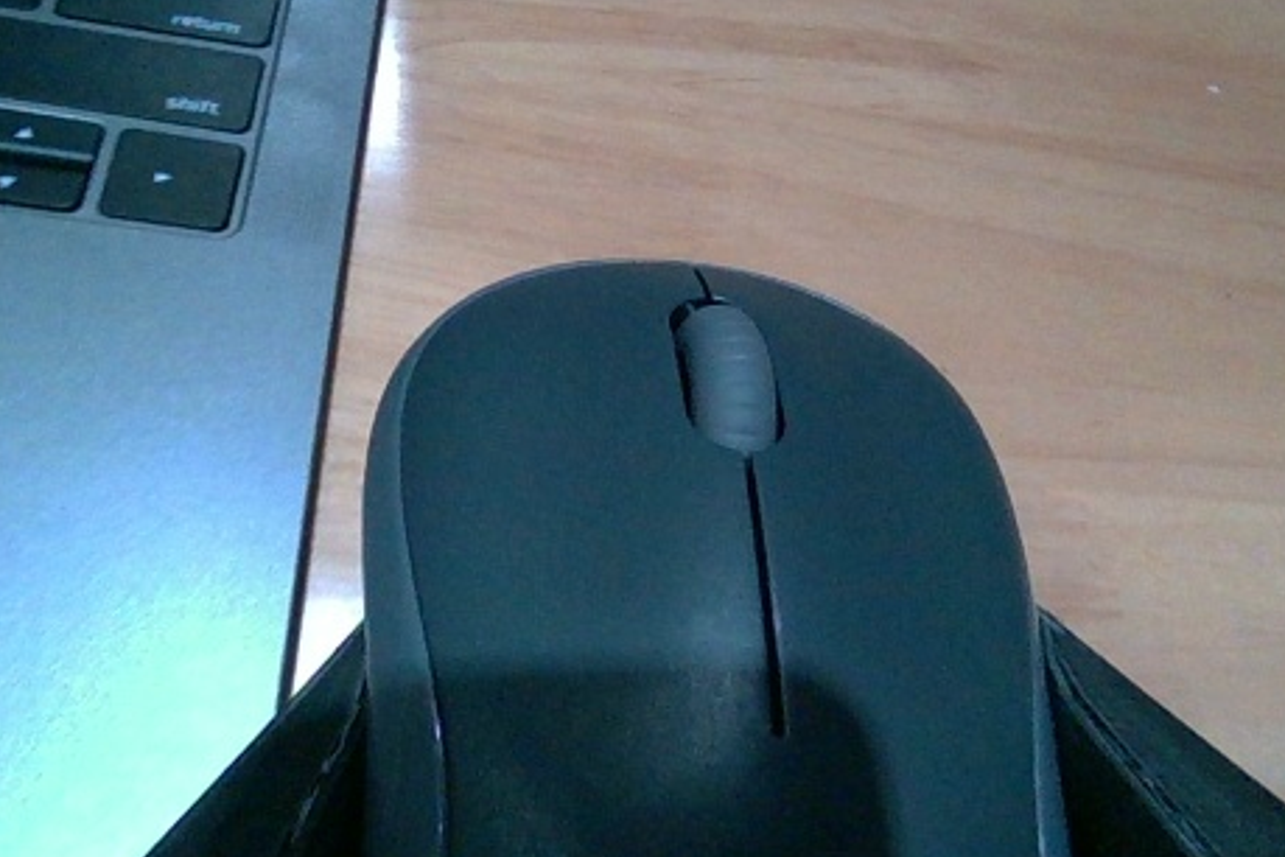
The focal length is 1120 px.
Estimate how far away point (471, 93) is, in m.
0.201
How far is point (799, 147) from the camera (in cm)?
21.1
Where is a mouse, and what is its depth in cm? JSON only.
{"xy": [718, 802], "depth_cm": 7.5}
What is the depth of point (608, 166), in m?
0.197
